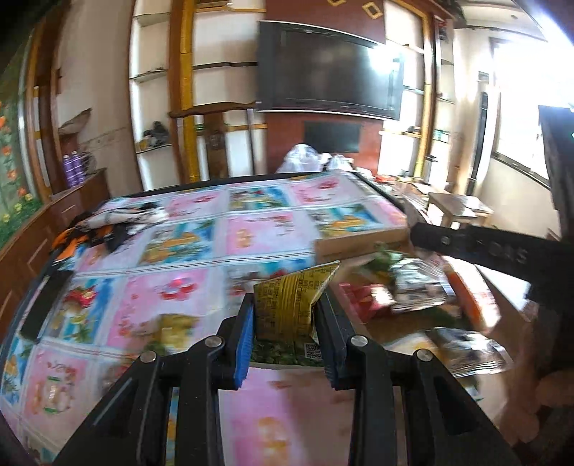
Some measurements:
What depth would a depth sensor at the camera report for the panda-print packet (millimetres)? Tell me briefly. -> I don't see the panda-print packet anywhere in the frame.
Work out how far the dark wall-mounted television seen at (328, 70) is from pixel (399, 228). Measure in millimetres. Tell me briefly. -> Between the dark wall-mounted television seen at (328, 70) and pixel (399, 228), the distance is 1482 millimetres.
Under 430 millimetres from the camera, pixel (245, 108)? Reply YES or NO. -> NO
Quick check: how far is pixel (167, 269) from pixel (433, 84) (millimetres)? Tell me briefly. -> As the crow flies, pixel (167, 269) to pixel (433, 84) is 2595 millimetres.
